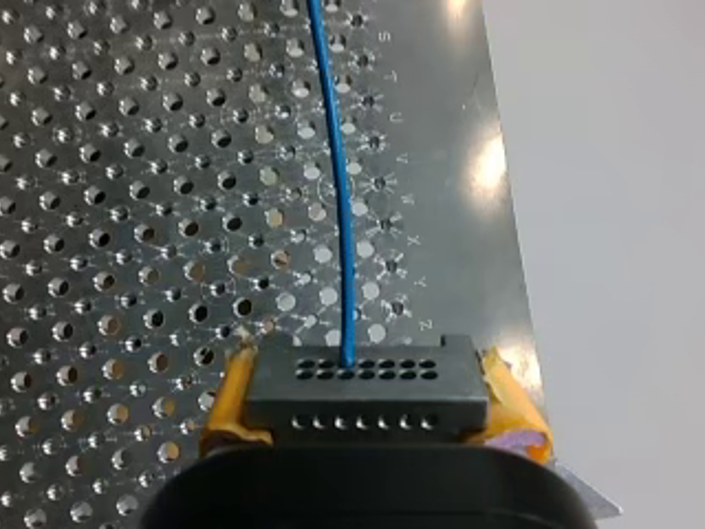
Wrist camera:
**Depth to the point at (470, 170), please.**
0.316 meters

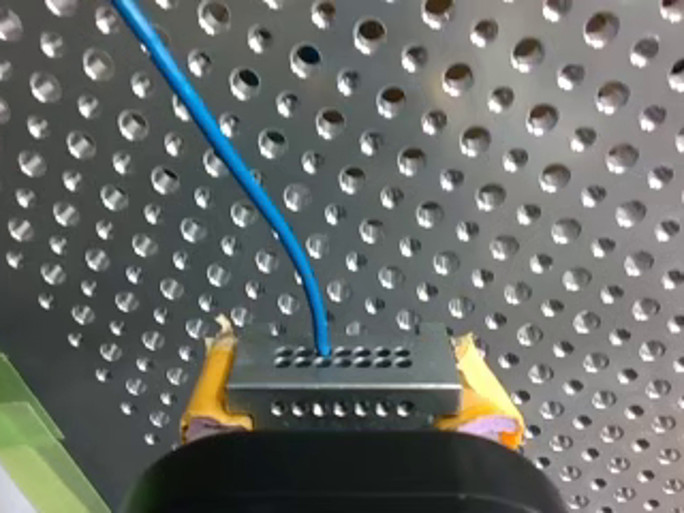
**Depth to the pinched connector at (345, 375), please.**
0.113 meters

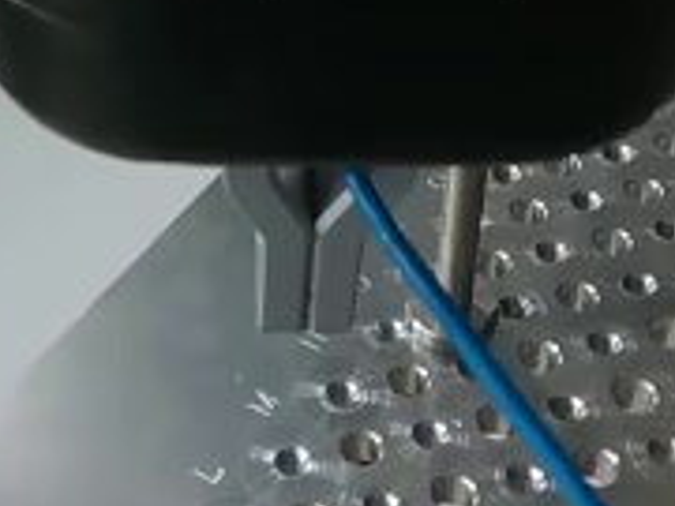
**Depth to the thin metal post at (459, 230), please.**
0.228 meters

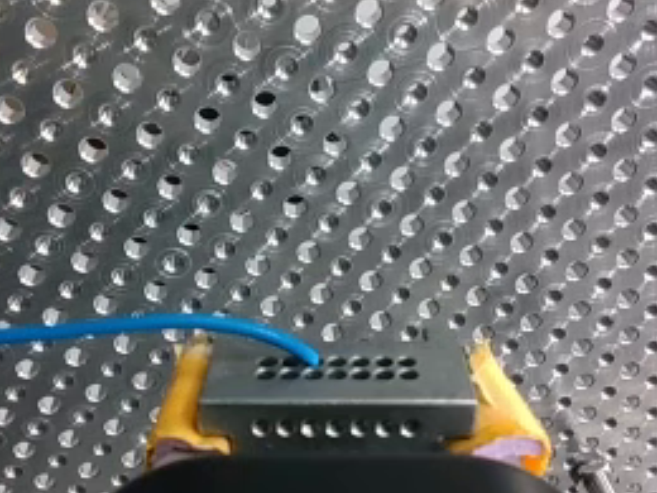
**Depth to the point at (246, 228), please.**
0.279 meters

